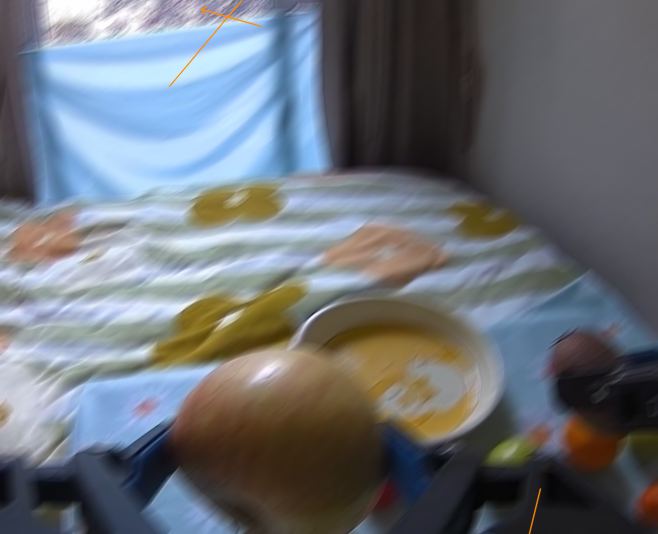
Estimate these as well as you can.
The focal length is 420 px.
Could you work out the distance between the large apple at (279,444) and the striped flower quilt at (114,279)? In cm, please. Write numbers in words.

Ninety centimetres

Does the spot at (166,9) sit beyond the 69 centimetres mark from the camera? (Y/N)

Y

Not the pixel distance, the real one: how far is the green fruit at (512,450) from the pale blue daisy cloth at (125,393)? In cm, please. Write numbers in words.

Thirty-five centimetres

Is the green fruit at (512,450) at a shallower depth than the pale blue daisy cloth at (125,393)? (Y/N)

Y

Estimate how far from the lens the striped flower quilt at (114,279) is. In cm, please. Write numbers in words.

Eighty-seven centimetres

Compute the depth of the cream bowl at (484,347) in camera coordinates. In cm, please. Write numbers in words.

Thirty-nine centimetres

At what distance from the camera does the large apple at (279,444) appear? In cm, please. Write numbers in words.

Ten centimetres

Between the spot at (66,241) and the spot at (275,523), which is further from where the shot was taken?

The spot at (66,241)

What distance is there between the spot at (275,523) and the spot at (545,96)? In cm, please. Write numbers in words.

One hundred thirty-four centimetres

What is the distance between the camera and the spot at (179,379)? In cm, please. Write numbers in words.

Thirty-eight centimetres

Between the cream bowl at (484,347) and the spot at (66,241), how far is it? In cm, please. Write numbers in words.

One hundred eight centimetres

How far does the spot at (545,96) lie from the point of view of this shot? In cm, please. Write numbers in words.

One hundred nine centimetres

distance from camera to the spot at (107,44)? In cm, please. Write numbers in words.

One hundred twenty-two centimetres

